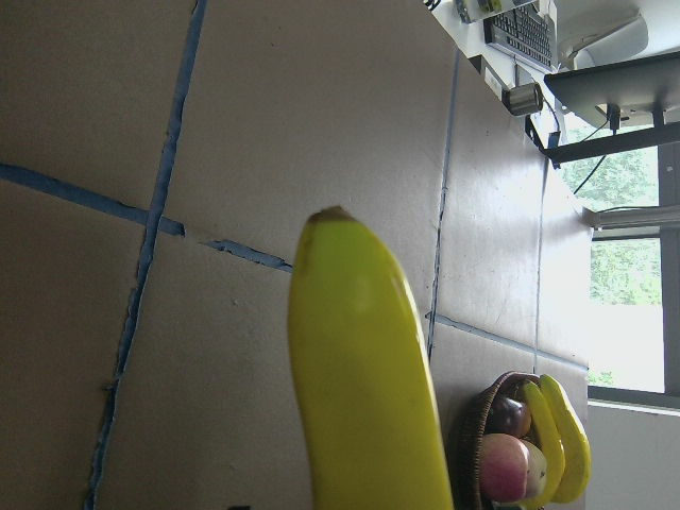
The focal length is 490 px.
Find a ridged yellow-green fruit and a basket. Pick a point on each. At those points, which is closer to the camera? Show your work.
Ridged yellow-green fruit: pixel (364, 393), depth ~ 12.3 cm
Basket: pixel (471, 459), depth ~ 62.0 cm
Depths: 12.3 < 62.0
Closer: ridged yellow-green fruit
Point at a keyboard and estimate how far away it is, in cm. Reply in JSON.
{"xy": [517, 32], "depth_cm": 118.8}
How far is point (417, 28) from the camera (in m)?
0.628
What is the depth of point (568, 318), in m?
1.111
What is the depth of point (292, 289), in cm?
13.2
